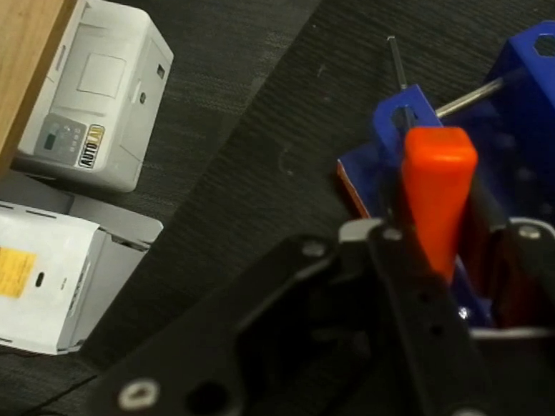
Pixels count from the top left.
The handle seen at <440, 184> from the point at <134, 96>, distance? Approximately 1250 mm.
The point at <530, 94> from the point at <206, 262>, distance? Approximately 185 mm.
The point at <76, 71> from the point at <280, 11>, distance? Approximately 575 mm.
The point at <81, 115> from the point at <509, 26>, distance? Approximately 1114 mm.
